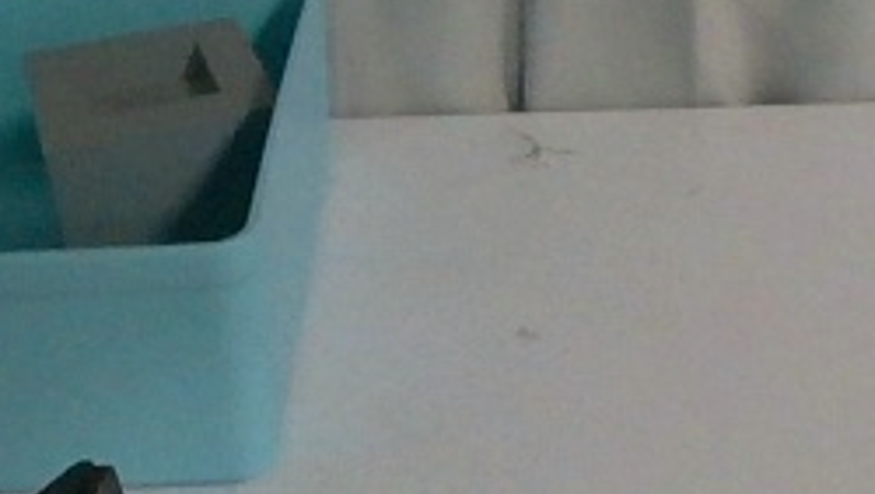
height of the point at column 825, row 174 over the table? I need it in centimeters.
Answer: 0.0 cm
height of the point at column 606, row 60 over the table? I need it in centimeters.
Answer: 2.8 cm
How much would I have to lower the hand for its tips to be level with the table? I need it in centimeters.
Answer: 26.7 cm
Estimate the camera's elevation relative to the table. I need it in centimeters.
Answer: 33.9 cm
